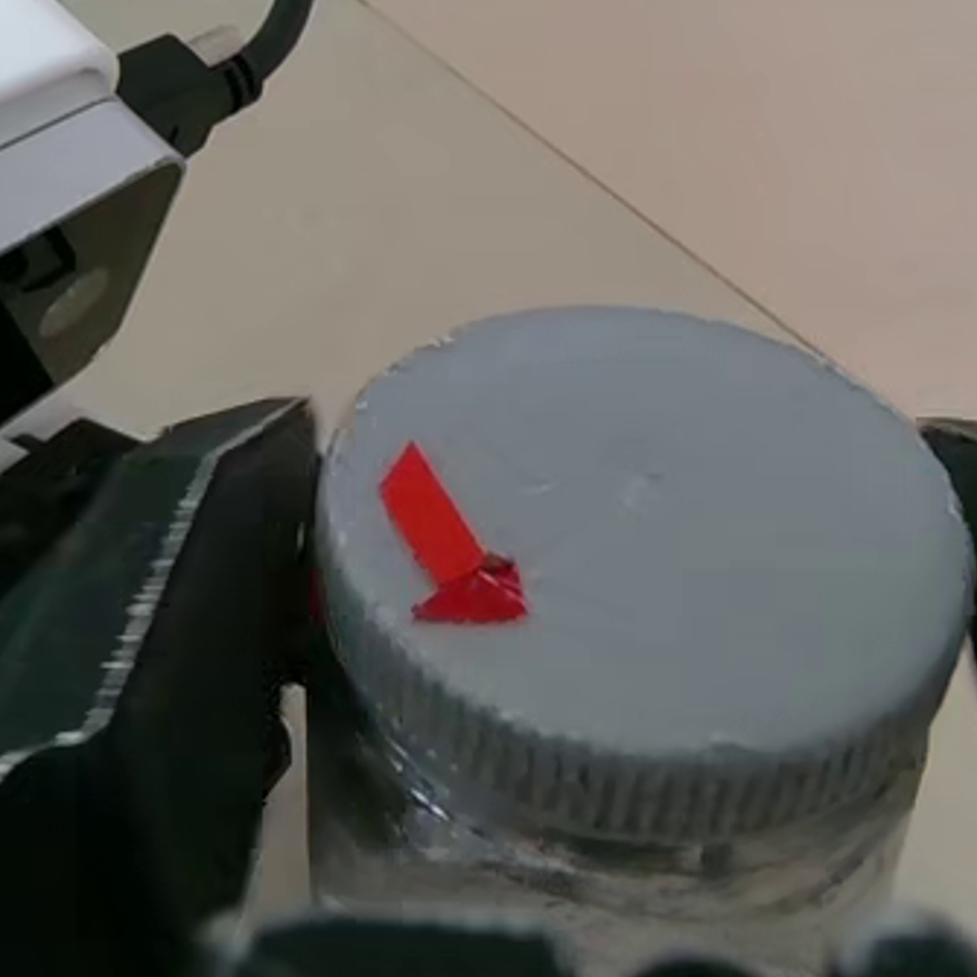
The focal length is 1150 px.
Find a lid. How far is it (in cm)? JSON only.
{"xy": [645, 567], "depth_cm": 7.6}
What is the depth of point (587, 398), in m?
0.091
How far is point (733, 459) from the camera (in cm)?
8.6
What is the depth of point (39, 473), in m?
0.163
